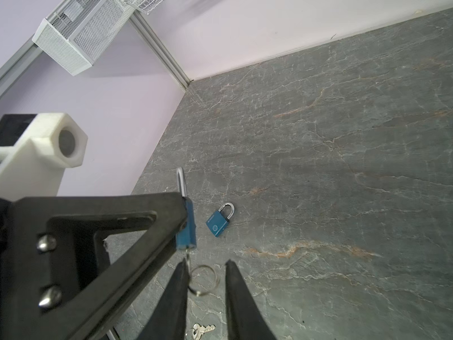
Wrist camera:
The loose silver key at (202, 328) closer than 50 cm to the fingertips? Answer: Yes.
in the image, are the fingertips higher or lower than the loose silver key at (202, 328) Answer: Higher.
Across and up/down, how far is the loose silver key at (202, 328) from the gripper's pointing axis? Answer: 0.5 cm to the left, 26.5 cm down.
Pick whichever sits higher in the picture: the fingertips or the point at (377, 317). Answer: The fingertips.
